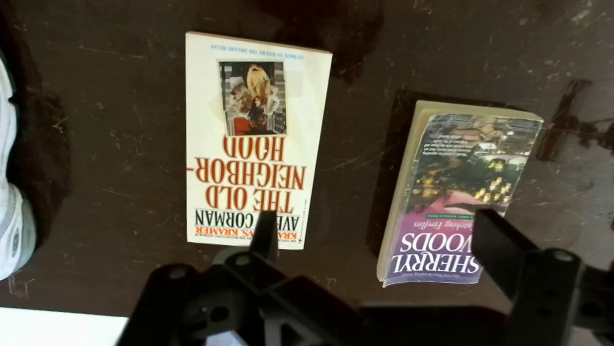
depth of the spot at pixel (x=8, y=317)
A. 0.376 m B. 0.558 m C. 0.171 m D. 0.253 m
A
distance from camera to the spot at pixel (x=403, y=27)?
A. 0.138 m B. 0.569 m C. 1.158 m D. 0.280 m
D
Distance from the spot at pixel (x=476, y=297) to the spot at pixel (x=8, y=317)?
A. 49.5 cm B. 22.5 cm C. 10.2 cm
A
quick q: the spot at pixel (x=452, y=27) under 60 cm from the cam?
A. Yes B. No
A
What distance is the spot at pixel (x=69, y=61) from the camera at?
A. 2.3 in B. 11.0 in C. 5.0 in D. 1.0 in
B
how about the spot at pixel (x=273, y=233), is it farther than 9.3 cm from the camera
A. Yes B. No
A
